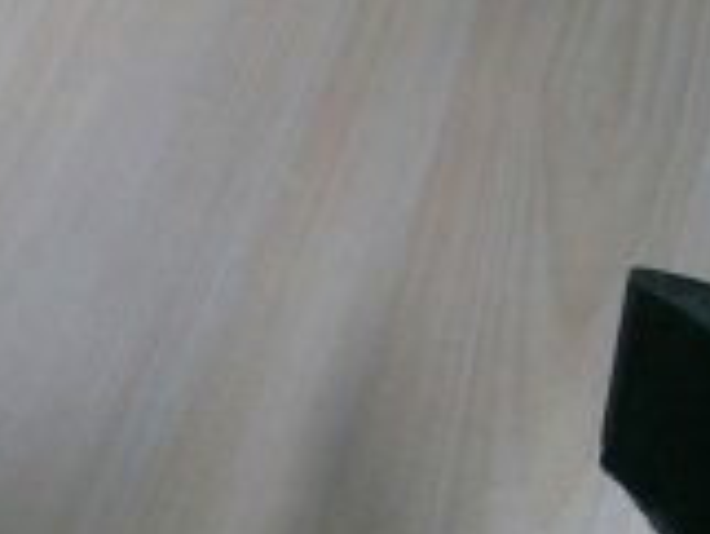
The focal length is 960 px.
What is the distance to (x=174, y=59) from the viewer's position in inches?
9.06

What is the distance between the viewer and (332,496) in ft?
0.588

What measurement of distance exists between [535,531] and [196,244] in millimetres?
88

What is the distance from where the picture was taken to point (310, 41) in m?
0.237

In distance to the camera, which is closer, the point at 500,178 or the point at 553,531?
the point at 553,531

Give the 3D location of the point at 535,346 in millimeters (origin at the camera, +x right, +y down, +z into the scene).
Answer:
(35, 16, 200)

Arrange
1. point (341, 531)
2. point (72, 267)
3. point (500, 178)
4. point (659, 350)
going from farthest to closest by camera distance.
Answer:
point (500, 178)
point (72, 267)
point (341, 531)
point (659, 350)

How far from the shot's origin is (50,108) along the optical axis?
21.9 cm

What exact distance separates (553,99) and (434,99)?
0.091 feet

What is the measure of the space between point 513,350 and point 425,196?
0.132 ft

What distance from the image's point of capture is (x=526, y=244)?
0.212m

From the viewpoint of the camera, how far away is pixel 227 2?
24.1 cm

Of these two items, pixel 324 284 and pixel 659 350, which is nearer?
pixel 659 350

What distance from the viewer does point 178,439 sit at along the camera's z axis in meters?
0.181

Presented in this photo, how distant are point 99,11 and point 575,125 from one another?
0.119m

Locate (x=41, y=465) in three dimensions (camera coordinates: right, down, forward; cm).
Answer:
(-6.0, 3.8, 17.6)

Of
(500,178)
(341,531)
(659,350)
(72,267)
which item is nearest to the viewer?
(659,350)

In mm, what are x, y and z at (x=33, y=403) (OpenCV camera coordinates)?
(-64, 27, 182)

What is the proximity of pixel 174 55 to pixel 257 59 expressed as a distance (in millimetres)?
21

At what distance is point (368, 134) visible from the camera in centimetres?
22.4

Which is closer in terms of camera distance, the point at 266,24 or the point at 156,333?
the point at 156,333

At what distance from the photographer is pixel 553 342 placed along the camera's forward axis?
201 mm

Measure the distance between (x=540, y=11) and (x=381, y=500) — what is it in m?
0.134
